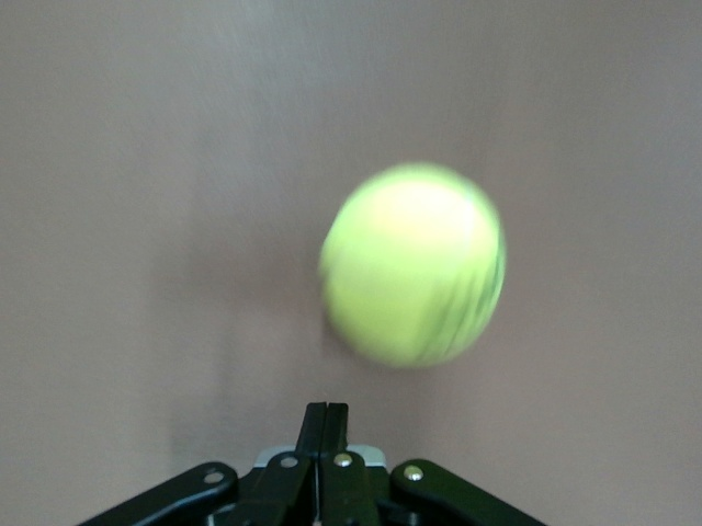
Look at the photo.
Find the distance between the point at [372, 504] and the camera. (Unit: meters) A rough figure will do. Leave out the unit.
0.09

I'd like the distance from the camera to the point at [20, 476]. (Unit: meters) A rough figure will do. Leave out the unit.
0.18

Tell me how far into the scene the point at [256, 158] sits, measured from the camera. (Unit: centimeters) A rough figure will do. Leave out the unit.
18

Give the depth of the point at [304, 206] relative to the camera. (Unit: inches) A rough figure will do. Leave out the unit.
7

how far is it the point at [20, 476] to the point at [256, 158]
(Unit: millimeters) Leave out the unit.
170

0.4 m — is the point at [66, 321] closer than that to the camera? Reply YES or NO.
YES

